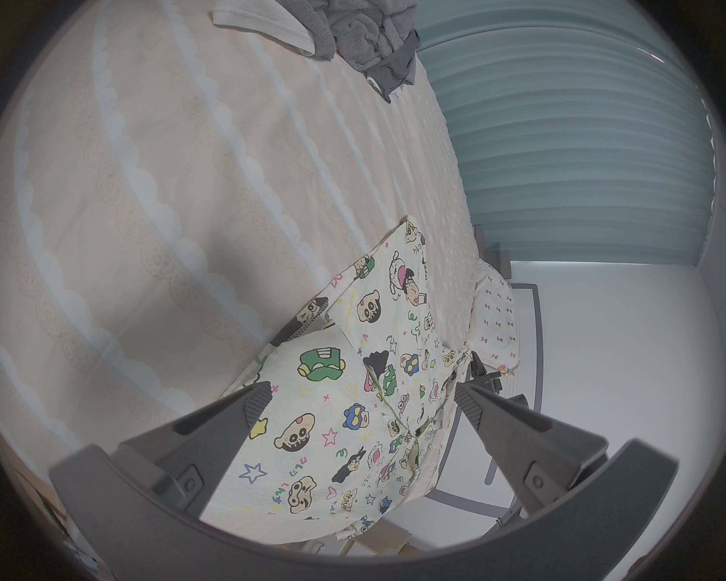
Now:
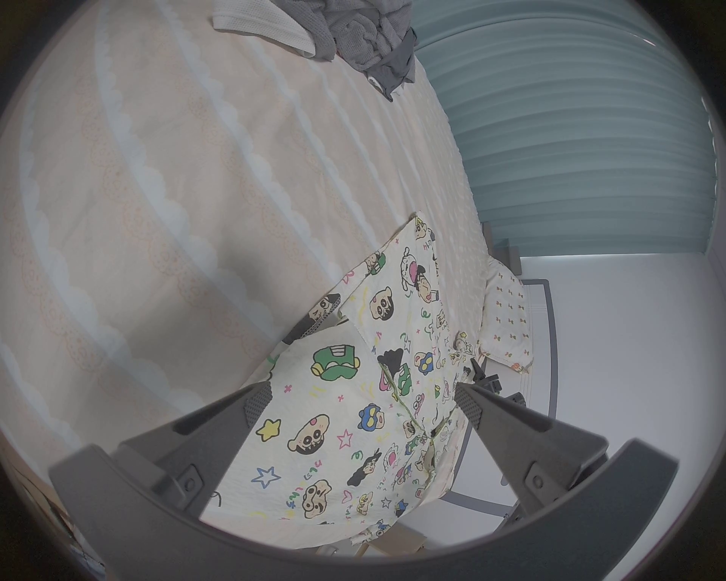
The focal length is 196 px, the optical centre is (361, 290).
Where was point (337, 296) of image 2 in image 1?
[325, 299]
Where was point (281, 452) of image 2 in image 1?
[268, 450]
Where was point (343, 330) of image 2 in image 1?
[330, 333]
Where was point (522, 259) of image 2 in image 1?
[512, 263]
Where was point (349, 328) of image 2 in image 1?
[336, 331]
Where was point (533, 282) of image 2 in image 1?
[522, 286]
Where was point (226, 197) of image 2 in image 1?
[218, 201]
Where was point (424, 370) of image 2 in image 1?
[410, 371]
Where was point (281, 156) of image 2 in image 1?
[274, 159]
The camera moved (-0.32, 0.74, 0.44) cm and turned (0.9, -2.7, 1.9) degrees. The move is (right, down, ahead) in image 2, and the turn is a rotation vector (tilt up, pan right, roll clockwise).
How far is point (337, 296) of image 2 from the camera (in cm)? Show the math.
Match in image 1: (325, 299)
Lens distortion: small
With the camera's turn undone = (325, 299) rotated by (-0.9, 2.7, -1.9) degrees = (335, 303)
Disparity in y = 303 − 296 = 7 px, too small to triangulate
Depth by eye ≈ 18.6 cm
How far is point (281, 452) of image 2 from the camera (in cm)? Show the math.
Match in image 1: (268, 450)
Lens distortion: too large to triangulate
Depth by eye ≈ 13.0 cm
